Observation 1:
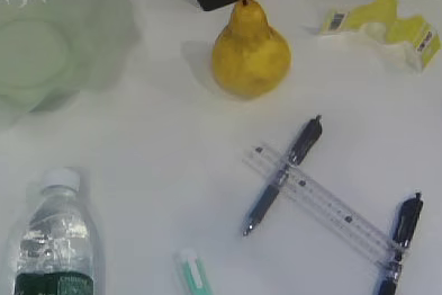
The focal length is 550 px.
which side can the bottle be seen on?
left
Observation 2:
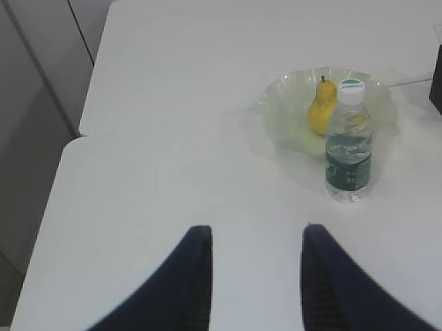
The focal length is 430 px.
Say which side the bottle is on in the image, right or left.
right
